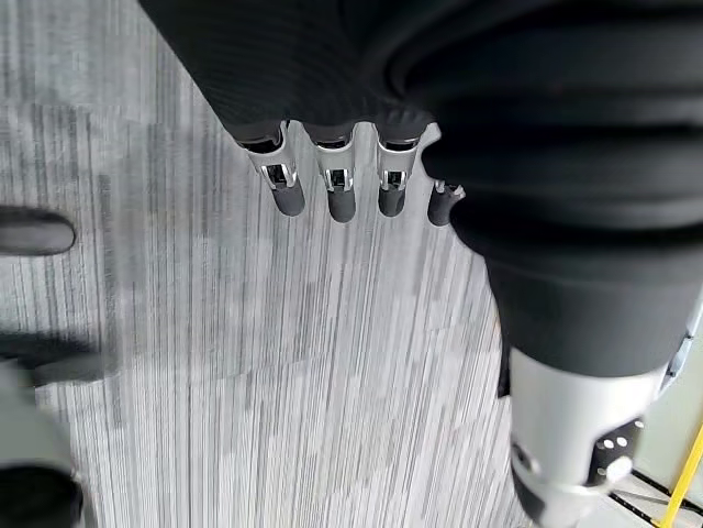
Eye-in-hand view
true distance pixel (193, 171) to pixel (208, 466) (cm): 56.4
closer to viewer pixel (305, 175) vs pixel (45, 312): pixel (45, 312)
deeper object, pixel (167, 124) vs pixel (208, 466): pixel (208, 466)
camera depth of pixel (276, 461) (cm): 78.5
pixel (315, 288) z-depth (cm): 70.2
